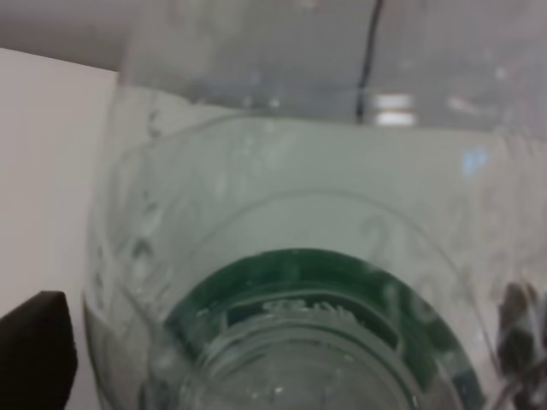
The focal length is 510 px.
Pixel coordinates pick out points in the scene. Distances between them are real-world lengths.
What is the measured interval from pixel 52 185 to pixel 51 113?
0.060 metres

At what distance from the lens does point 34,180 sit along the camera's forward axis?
0.740ft

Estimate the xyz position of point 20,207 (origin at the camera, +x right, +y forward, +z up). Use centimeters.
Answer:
(-10.2, 21.2, 0.0)

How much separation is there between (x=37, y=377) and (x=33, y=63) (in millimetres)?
259

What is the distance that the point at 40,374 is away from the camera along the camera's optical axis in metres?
0.098

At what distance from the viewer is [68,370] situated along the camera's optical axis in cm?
11.1

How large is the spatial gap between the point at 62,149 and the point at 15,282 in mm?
82

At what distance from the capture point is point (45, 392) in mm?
100

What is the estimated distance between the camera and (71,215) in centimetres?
21.0

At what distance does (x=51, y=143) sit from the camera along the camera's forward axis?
0.808 feet

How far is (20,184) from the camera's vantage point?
223 millimetres

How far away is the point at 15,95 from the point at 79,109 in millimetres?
38

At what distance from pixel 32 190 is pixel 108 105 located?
7.3 centimetres

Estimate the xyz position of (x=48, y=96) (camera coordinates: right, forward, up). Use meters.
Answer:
(-0.119, 0.278, 0.059)

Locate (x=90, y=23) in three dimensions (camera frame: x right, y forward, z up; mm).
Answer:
(-117, 335, 119)

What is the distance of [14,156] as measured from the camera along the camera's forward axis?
237 millimetres

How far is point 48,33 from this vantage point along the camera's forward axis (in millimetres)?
343

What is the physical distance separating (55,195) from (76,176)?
0.014 m

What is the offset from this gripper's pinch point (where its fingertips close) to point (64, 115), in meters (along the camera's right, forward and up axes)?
(-0.110, 0.145, 0.078)
